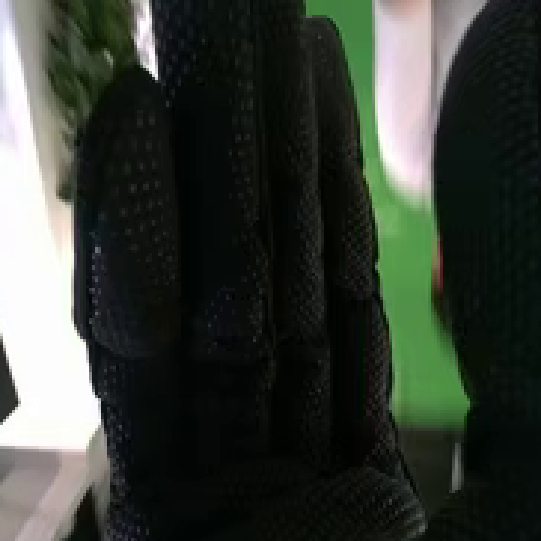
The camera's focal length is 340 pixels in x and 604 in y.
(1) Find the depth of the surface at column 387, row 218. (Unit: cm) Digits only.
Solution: 109.4
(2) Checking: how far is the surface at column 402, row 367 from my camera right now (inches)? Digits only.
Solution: 47.7
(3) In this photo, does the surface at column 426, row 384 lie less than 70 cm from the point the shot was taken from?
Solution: Nope
